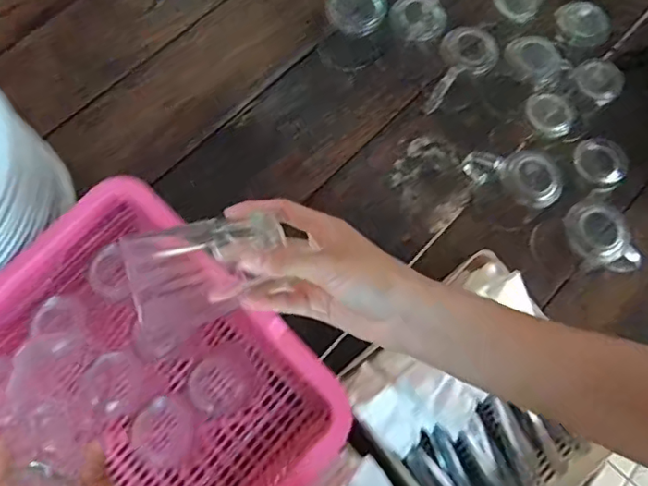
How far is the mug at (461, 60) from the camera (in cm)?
63.9
